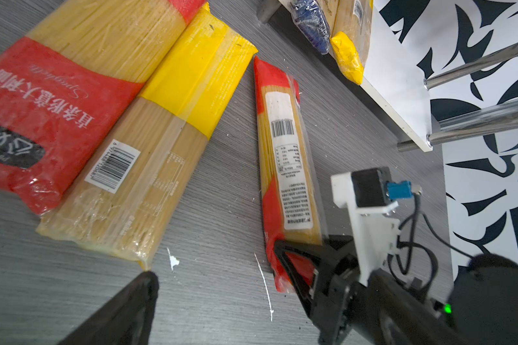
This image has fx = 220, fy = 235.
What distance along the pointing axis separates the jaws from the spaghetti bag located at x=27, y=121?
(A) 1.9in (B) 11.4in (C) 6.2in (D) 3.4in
D
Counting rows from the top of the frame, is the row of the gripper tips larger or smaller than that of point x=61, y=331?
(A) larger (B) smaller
B
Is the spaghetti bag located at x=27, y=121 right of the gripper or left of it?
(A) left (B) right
A
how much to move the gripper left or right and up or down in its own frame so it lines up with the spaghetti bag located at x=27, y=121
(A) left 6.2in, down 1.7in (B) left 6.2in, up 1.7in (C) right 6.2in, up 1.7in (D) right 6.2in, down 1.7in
B
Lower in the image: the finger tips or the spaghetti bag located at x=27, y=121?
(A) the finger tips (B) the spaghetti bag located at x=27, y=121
A
